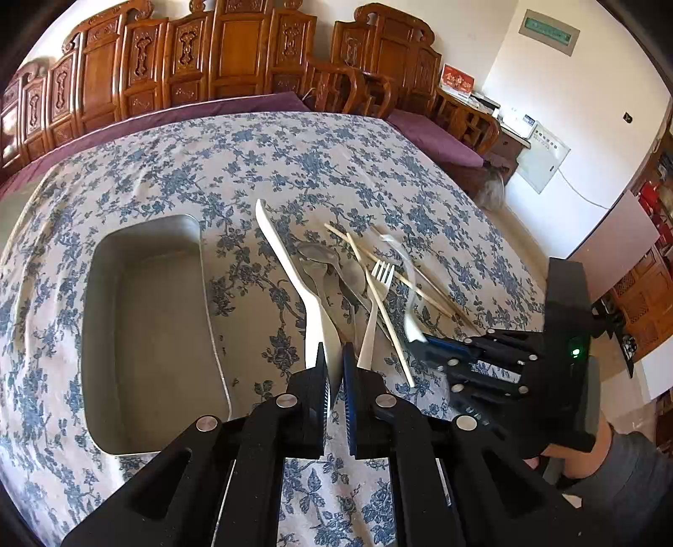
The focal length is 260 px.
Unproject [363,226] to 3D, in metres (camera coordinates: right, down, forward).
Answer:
(0.038, -0.082, 0.346)

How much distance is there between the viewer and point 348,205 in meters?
0.367

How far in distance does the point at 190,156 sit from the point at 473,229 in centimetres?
53.4

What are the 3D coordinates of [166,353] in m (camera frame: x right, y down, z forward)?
(-0.155, 0.061, 0.193)

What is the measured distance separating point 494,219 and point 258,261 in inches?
69.78

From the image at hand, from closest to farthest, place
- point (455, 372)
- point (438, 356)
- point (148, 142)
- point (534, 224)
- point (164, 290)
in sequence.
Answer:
point (455, 372)
point (438, 356)
point (164, 290)
point (148, 142)
point (534, 224)

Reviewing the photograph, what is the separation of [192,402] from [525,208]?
78.74 inches

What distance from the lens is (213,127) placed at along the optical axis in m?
0.450

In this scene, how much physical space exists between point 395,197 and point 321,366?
37.0 cm

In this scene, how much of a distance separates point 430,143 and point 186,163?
0.916 m

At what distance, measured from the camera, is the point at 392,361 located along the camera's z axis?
24.3 cm

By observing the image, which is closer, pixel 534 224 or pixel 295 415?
pixel 295 415

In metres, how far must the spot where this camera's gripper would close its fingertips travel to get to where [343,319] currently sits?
0.128

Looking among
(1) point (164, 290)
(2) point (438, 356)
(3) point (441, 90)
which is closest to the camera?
(2) point (438, 356)

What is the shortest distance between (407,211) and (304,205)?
0.544 feet

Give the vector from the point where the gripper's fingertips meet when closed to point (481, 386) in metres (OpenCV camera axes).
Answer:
(0.104, 0.037, 0.024)

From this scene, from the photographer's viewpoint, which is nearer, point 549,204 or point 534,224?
point 549,204

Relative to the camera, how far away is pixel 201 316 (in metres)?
0.223

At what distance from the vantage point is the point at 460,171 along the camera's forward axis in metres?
1.018

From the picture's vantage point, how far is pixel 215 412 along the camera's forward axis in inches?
7.07

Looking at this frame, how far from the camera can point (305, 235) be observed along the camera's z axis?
1.021 feet

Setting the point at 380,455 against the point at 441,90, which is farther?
the point at 441,90

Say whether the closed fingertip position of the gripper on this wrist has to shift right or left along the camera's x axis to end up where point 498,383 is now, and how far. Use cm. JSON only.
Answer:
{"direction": "right", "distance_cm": 11.6}

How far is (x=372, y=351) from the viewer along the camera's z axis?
0.804 ft

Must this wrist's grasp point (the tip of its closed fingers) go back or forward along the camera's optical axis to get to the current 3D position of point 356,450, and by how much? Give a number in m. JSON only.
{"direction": "back", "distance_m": 0.064}

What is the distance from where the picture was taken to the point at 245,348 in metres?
0.218

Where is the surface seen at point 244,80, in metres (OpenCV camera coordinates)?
(-0.424, -0.949, 0.856)
